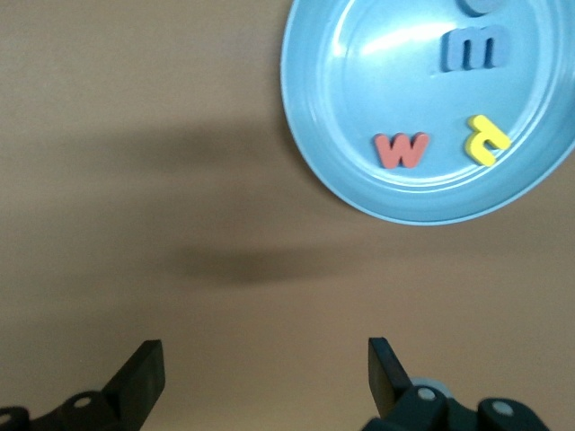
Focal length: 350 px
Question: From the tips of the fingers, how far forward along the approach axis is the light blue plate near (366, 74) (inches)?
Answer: 3.0 inches

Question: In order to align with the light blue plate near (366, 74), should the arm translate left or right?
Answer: right

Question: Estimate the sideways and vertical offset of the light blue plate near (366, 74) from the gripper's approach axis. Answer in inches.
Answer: right by 2.4 inches / up by 5.7 inches

